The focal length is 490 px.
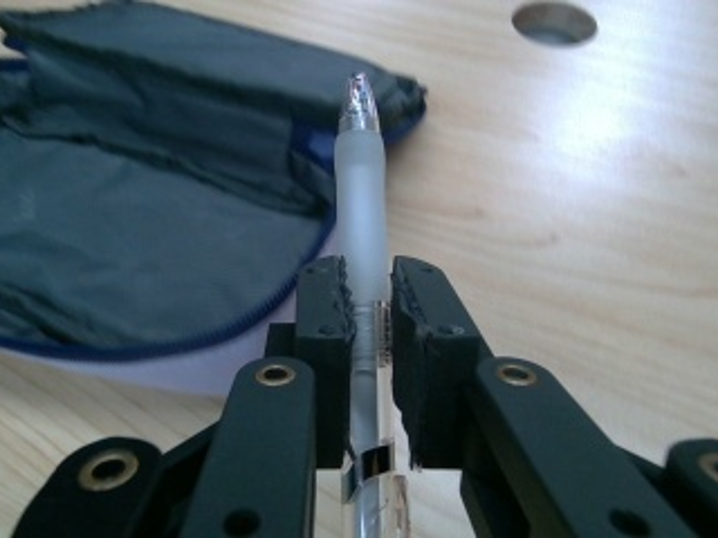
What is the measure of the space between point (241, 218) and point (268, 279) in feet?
0.111

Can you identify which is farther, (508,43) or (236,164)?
(508,43)

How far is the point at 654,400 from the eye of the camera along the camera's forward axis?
0.178 meters

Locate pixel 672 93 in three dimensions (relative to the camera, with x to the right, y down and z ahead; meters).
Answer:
(0.165, -0.094, 0.268)

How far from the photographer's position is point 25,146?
0.231 meters

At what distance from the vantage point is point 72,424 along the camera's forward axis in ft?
0.552

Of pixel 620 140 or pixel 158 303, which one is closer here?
pixel 158 303

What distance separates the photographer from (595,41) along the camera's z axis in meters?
0.295

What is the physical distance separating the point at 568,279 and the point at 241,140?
0.148 metres

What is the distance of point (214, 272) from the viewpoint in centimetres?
19.5

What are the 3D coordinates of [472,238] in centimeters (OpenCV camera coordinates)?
(4.9, -1.3, 21.5)

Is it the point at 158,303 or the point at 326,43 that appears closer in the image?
the point at 158,303

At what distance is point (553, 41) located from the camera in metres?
0.297

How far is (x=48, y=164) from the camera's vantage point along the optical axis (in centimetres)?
22.5

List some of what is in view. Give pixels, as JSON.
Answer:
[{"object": "clear pen", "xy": [362, 189]}]

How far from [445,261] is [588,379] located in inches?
2.73

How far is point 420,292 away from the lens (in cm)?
8.8

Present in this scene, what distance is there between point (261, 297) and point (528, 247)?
4.51 inches
